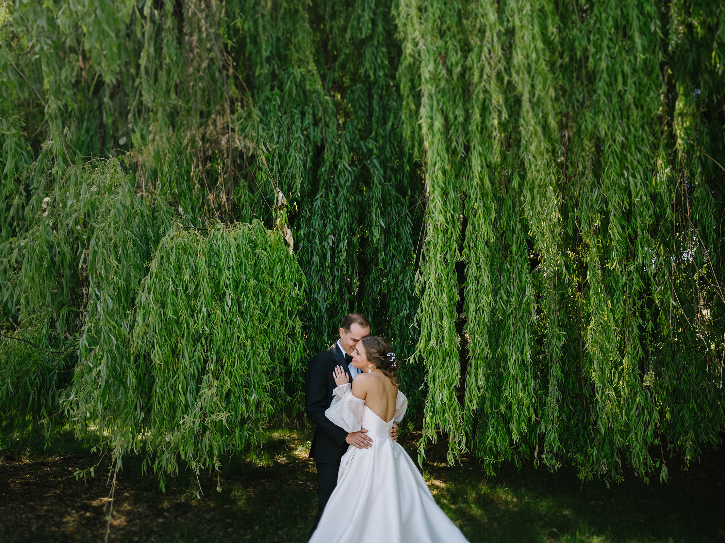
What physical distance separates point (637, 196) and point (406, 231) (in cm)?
191

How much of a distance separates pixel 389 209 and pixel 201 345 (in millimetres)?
1997

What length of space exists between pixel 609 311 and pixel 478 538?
6.50 ft

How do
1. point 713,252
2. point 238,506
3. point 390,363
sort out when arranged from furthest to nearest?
point 238,506 → point 713,252 → point 390,363

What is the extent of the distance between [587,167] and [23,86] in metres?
4.76

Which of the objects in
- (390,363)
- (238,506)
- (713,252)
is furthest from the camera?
(238,506)

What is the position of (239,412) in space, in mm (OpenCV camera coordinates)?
(-893, 1028, 3873)

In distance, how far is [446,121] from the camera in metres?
3.96

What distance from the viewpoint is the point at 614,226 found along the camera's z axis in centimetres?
370

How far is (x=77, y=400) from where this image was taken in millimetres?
3859

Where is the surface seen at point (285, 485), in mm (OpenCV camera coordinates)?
(-799, 2222, 5490)

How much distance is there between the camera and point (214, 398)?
3773mm

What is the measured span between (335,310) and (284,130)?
1.66 metres

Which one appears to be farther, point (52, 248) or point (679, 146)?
point (52, 248)

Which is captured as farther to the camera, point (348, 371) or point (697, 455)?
point (697, 455)

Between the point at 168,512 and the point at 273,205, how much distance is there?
2.89 metres

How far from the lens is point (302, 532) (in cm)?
425

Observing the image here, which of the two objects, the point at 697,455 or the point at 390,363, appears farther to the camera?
the point at 697,455

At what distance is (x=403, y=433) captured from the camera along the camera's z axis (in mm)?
6210

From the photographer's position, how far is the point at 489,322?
12.9ft

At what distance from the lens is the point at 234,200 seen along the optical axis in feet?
15.4

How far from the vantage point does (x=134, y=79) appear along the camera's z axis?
4.88 metres

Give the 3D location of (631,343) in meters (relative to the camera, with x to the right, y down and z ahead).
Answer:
(1.96, 0.52, 3.79)
